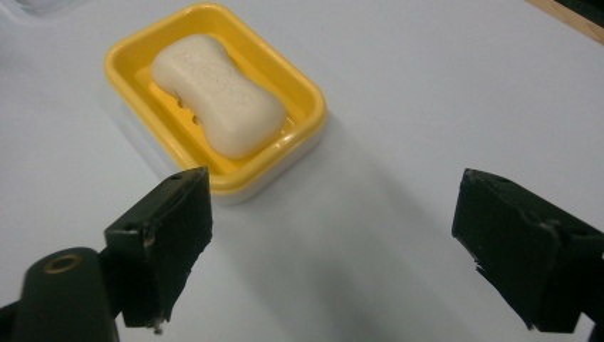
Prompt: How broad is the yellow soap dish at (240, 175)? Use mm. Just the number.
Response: 92

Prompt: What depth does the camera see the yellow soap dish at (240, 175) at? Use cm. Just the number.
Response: 16.5

